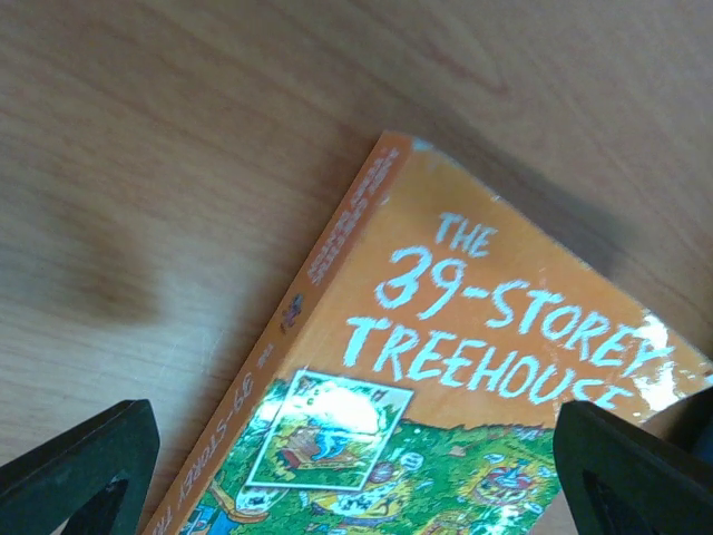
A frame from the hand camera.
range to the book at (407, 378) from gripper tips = 1.4 in
